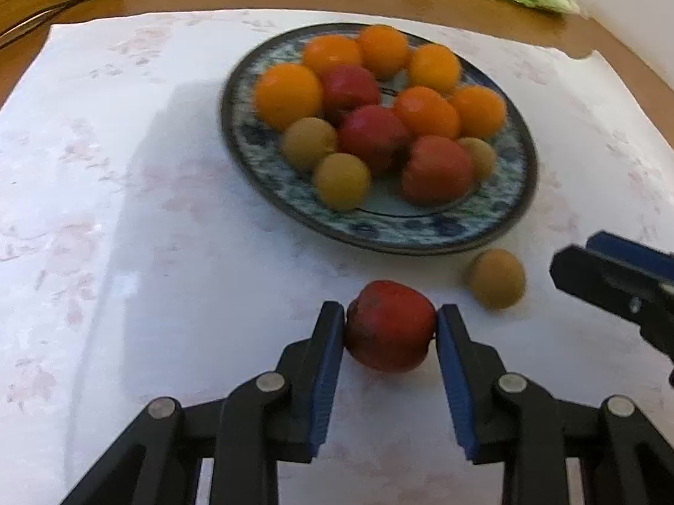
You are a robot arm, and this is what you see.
If this shot were printed on clear film and looked at from the front, would the red fruit near 390,321 appear on the right or left of the kiwi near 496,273? Answer: left
Is the kiwi lost if only the right half of the frame is kept? Answer: no
